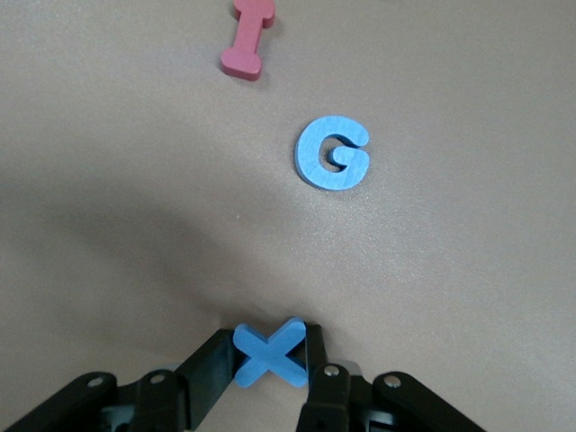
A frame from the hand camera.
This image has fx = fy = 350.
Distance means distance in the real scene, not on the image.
The spot at pixel 517,42 lies at a distance from the spot at pixel 171,56 of about 15.6 centimetres.
Between the spot at pixel 256,283 and the spot at pixel 213,332, the distance is 2.8 centimetres.
Looking through the camera, the spot at pixel 445,13 is about 15.5 centimetres away.
The spot at pixel 256,283 sits 15.0 centimetres from the camera.
The spot at pixel 171,56 sits 14.3 centimetres from the camera.
